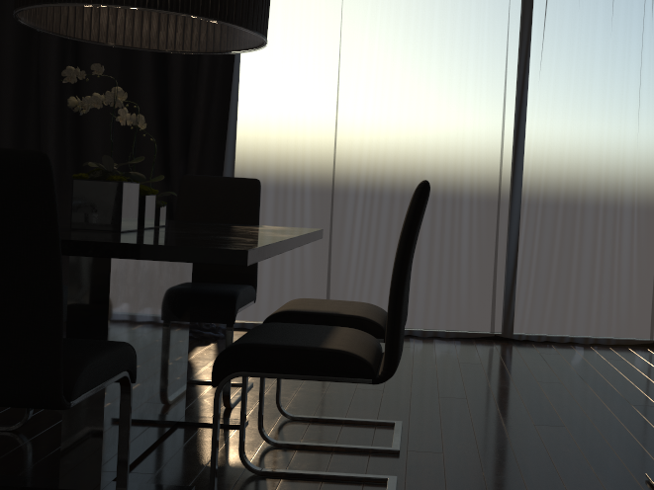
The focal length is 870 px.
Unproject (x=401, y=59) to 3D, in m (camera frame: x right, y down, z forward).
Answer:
(0.48, -1.20, 5.59)

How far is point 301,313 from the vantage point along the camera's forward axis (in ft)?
10.2

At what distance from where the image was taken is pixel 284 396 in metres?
3.93

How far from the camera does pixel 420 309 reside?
5.72 meters

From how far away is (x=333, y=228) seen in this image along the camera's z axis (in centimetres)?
569

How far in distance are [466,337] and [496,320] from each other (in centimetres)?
23

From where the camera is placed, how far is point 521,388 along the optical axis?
4.27 metres

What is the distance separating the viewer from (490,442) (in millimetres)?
3294

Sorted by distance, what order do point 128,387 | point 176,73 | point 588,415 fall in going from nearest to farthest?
point 128,387
point 588,415
point 176,73

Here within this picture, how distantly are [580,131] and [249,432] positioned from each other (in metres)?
3.35

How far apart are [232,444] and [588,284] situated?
328cm

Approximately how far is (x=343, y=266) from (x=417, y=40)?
1557 millimetres

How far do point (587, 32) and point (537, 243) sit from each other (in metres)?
1.44

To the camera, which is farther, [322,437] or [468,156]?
[468,156]

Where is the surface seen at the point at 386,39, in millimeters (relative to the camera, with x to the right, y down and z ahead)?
(387, -1337, 5607)

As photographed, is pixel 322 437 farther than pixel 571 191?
No

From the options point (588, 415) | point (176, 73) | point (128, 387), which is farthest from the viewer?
point (176, 73)

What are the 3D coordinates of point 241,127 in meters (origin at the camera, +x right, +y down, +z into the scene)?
(-0.54, -0.75, 5.67)

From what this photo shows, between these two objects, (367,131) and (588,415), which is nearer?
(588,415)

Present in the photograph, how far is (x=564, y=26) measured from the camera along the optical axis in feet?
18.4

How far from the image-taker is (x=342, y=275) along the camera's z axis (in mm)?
5703

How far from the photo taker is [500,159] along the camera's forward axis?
5.65 m

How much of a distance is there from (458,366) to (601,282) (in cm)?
150
